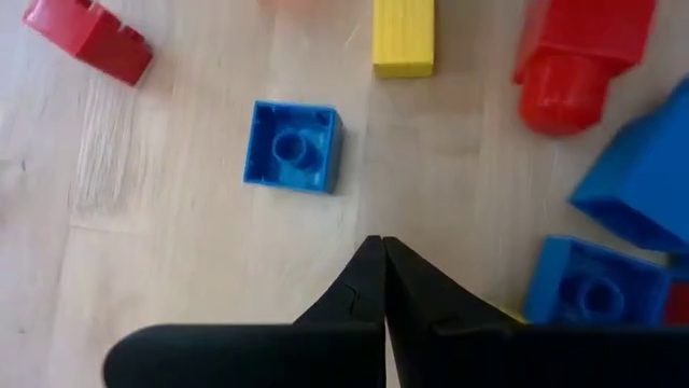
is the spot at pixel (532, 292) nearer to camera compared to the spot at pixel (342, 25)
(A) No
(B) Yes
B
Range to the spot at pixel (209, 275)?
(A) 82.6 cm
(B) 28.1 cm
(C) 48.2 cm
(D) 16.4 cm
D
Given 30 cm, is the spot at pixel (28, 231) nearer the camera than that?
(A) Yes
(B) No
A
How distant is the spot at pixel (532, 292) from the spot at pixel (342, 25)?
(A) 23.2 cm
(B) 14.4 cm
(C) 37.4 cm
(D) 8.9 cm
B
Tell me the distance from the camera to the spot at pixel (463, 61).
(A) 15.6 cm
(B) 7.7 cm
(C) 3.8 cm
A
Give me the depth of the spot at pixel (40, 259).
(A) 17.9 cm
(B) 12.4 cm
A
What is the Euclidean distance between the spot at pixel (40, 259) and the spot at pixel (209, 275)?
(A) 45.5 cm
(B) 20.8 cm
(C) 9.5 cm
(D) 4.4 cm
C
